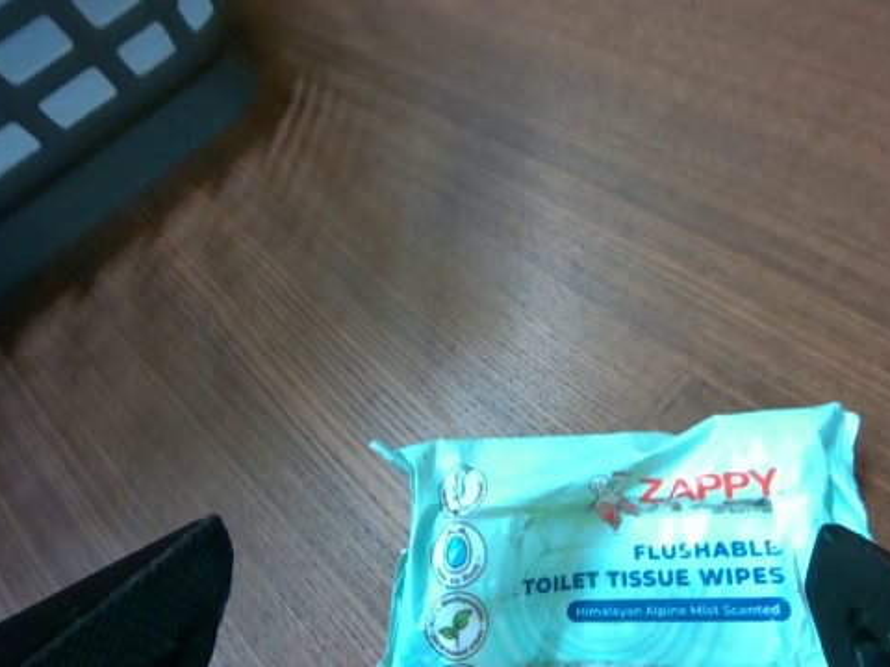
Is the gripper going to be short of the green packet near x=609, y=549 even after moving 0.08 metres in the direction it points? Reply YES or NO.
NO

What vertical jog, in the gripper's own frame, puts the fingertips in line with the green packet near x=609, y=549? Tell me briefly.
Move the gripper 0.037 metres down.

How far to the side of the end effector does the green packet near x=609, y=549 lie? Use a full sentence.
Taken left-right from the claw, the green packet near x=609, y=549 is located 0.022 metres right.

